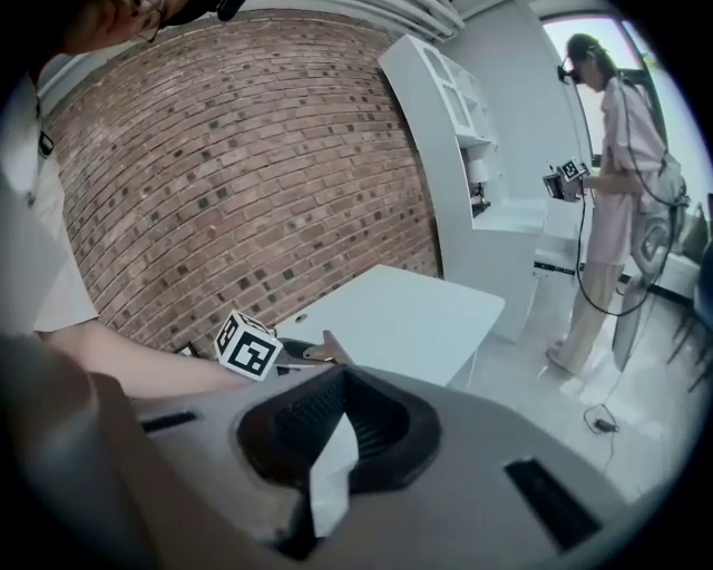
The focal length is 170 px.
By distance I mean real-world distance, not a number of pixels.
Query: How far do you reckon the spot at pixel (310, 284) is from the spot at pixel (271, 363)? No need to be exact. Reply in plain English.
Result: Somewhere around 564 mm.
Query: Is the spot at pixel (299, 140) or the spot at pixel (271, 363) the nearer one? Reply in plain English.
Result: The closer one is the spot at pixel (271, 363).
Query: If I'm looking through this camera, how far away is the spot at pixel (474, 209)? No need to be exact. Reply in plain English.
Result: 1005 mm, roughly.
Query: Which is closer to where the photo was taken from, the spot at pixel (241, 285) or the spot at pixel (310, 284)? Reply in plain English.
Result: Closer: the spot at pixel (241, 285)
Query: Give the depth of the spot at pixel (266, 372) relative to the camera. No need to be exact. Reply in plain English.
Result: Depth: 200 mm.
Query: what depth is the spot at pixel (422, 141) at
No need to be exact. Reply in plain English.
Result: About 727 mm from the camera.
Query: How long would a straight line from the spot at pixel (241, 285) to the spot at pixel (266, 372) be? No need to be exact. Reply in plain English.
Result: Straight line: 534 mm.
